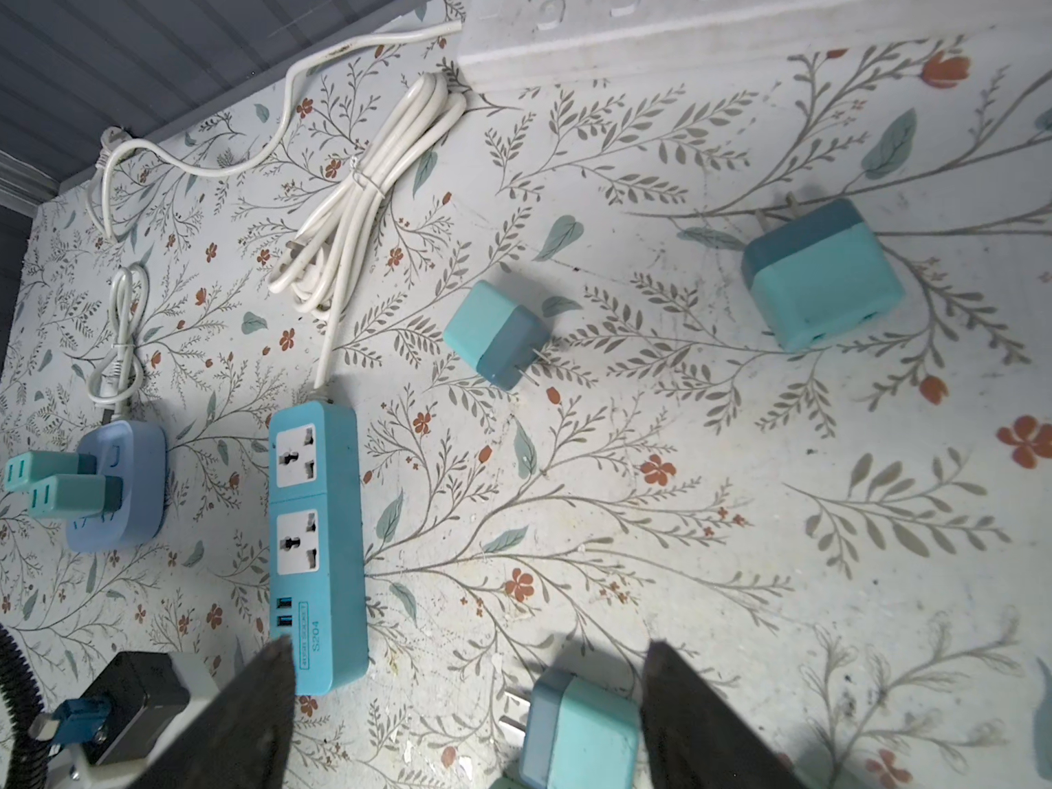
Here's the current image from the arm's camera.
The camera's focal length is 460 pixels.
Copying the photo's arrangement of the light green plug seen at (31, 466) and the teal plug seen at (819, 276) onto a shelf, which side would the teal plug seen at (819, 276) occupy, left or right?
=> right
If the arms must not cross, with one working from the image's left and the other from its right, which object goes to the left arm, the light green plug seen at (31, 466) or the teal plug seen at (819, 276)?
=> the light green plug
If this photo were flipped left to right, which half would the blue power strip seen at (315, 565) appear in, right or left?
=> right
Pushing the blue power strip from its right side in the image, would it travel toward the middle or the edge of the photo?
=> the edge
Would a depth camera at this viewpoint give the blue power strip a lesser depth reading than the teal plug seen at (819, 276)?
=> no
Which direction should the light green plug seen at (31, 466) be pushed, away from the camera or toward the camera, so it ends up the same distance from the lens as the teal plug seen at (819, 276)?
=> toward the camera
